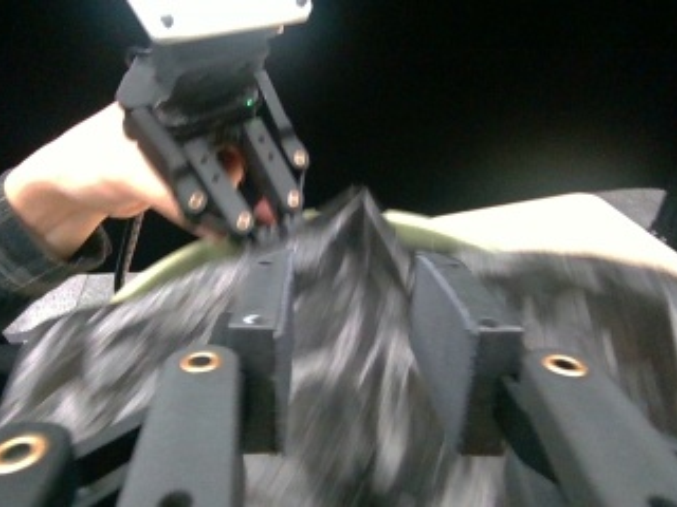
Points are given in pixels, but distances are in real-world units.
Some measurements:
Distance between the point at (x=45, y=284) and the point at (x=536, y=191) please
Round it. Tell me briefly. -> approx 54 inches
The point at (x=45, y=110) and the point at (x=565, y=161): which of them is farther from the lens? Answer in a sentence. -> The point at (x=565, y=161) is farther.
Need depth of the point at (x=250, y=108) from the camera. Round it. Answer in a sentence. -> It's 9 inches away.
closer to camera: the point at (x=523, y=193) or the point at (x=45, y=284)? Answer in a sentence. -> The point at (x=45, y=284) is nearer the lens.
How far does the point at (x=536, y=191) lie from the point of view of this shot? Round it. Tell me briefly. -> 56 inches, roughly.
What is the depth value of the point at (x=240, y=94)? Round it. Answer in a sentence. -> It's 9 inches away.
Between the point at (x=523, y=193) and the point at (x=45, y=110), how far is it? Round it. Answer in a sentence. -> That's roughly 51 inches.
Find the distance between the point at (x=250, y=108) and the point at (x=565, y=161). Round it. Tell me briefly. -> Best guess: 54 inches.
